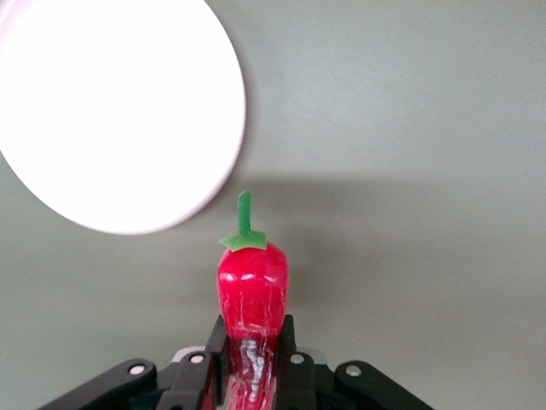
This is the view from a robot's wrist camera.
What's the camera depth reading for pixel (373, 331) (centimeters)? Leave out the unit. -> 29.1
Estimate the distance that separates pixel (373, 331) and pixel (314, 356). Answer in centimeters. Leave out the unit. -> 11.0
Between pixel (314, 356) and pixel (492, 321), what's closest to the camera? -> pixel (314, 356)
Does pixel (125, 327) lie farther from the camera than pixel (291, 32)? (Y/N) -> Y.
In this picture, how far from the camera is pixel (83, 266) (centimeters)? Leave out the unit. -> 29.9
